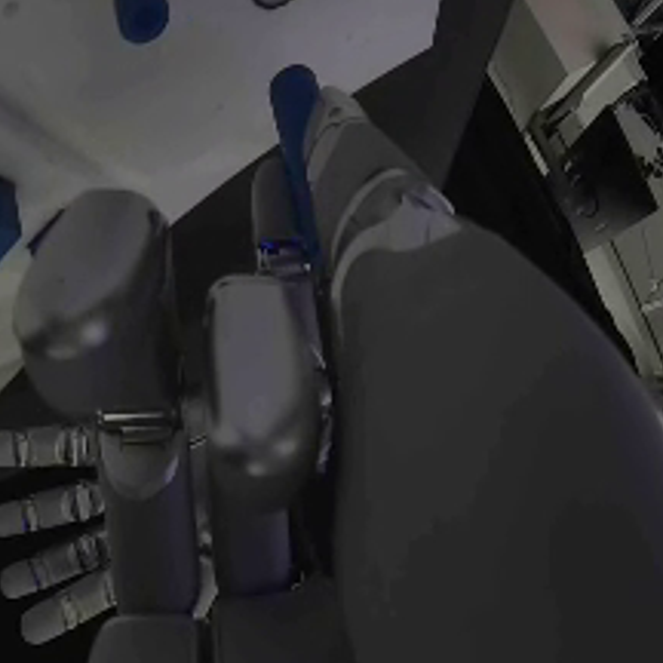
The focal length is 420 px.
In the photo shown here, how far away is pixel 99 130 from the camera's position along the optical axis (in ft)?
0.441

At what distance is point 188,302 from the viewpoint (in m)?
0.339

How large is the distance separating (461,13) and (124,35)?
0.190m

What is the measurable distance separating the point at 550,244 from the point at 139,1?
1.353 m

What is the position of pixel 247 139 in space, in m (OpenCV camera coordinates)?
(-0.044, -0.075, 0.199)

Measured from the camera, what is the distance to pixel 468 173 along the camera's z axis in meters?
1.175

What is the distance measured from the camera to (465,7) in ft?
0.648

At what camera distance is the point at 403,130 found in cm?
30.0

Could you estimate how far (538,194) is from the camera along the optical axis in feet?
3.929

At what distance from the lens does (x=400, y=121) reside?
282 mm

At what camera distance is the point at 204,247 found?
0.896 feet

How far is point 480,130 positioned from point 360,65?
1155mm

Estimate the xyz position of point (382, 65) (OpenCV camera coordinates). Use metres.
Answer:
(0.024, -0.117, 0.210)

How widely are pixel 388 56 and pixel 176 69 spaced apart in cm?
12.1

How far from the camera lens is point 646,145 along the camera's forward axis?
2.073 metres

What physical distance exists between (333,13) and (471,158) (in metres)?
1.153

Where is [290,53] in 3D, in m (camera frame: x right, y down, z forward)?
(-0.020, -0.092, 0.160)

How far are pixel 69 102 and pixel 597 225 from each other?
1529mm
